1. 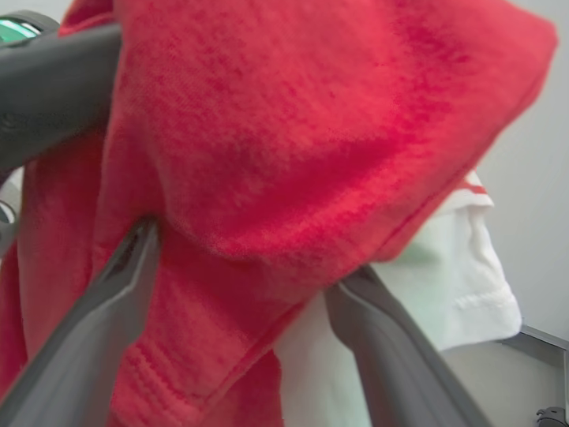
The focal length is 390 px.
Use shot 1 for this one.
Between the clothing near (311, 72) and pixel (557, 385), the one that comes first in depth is the clothing near (311, 72).
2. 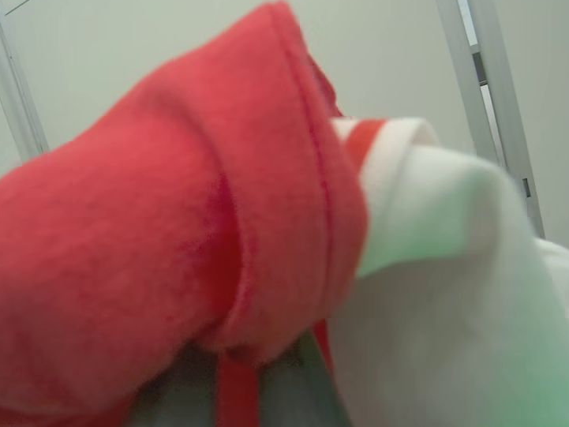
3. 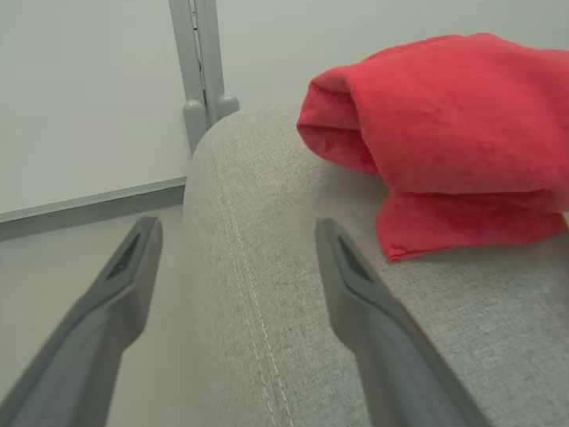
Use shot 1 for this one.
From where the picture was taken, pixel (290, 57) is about 8.3 centimeters away.
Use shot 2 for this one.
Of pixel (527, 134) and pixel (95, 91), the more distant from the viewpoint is pixel (95, 91).
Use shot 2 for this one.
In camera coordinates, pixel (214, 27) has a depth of 80.1 centimeters.
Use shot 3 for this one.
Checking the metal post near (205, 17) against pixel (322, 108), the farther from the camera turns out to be the metal post near (205, 17).
